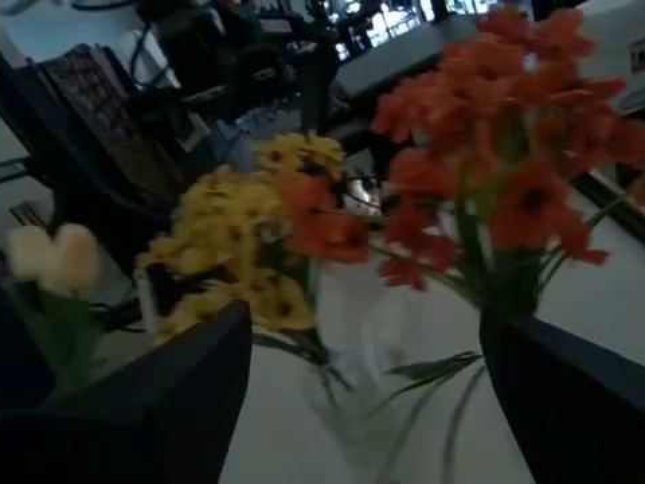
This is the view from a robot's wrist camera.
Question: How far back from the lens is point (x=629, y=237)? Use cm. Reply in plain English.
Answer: Roughly 49.9cm.

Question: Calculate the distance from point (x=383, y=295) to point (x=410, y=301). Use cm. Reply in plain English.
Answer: Close to 4.7cm.

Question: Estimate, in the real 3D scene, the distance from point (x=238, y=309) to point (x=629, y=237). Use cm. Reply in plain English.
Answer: About 55.3cm, straight-line.

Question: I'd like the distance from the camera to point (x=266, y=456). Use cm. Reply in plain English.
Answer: I'd estimate 45.9cm.

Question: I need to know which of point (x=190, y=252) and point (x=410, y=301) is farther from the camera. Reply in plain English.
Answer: Point (x=410, y=301) is more distant.

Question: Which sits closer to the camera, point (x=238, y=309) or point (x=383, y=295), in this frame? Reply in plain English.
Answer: Closer: point (x=238, y=309)

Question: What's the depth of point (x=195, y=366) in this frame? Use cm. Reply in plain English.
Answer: About 7.1cm from the camera.

